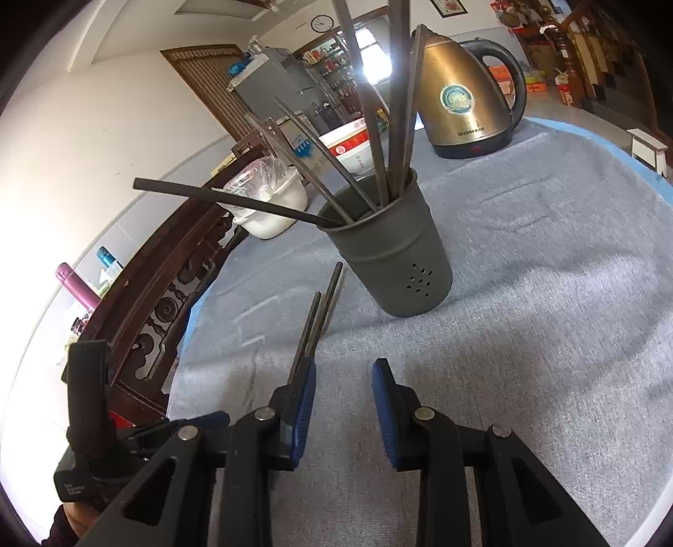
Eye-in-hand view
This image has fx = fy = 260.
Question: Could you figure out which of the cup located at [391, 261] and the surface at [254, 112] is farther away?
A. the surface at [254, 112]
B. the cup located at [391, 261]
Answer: A

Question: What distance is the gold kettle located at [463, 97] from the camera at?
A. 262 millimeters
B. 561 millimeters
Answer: A

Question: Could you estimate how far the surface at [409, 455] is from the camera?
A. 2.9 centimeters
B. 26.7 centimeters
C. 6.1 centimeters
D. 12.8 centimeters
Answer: C

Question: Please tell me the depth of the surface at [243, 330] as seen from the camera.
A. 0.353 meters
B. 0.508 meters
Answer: A

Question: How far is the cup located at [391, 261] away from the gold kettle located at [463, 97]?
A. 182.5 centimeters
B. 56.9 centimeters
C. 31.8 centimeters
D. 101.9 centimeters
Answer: C

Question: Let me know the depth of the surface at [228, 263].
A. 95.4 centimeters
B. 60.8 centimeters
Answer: B

